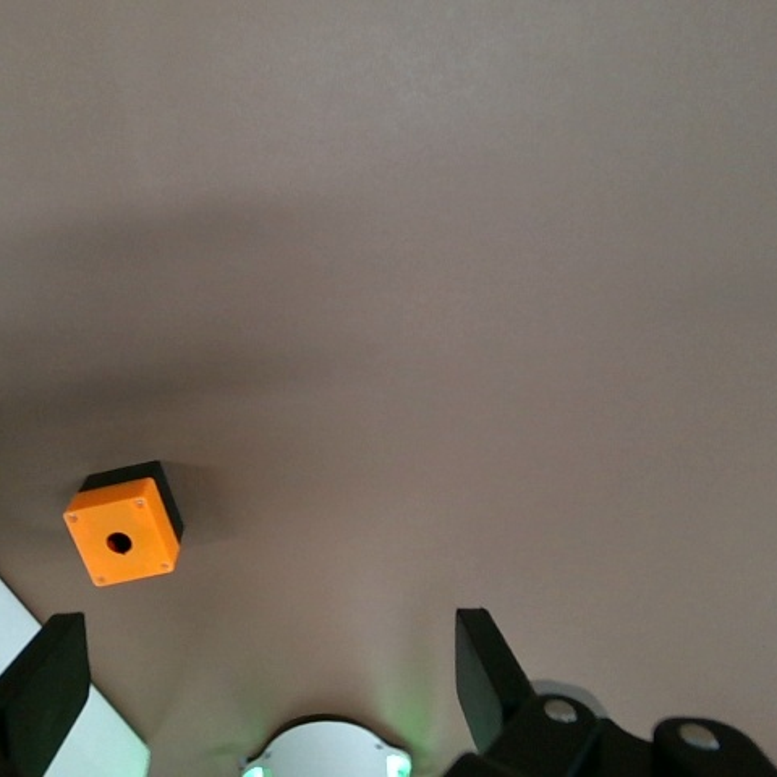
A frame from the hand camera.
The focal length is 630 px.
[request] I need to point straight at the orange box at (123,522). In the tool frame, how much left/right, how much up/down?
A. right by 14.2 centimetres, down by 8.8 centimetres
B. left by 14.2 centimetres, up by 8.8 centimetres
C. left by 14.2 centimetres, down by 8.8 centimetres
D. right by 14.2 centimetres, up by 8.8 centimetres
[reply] C.
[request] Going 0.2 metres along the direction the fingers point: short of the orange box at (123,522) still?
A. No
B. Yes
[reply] B.
